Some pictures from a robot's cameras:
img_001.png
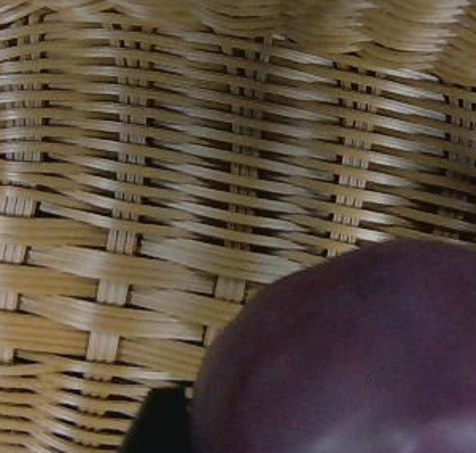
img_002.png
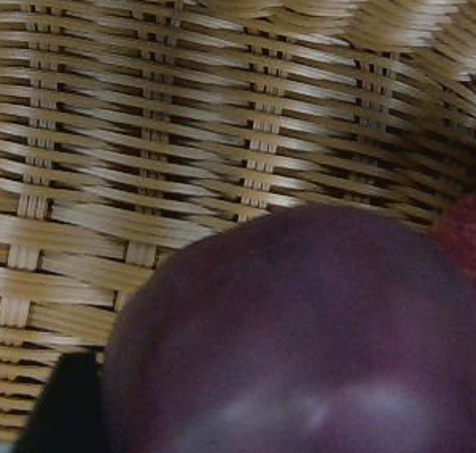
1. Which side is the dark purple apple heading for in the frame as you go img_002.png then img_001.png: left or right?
Right
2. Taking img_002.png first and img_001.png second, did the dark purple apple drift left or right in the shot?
Right
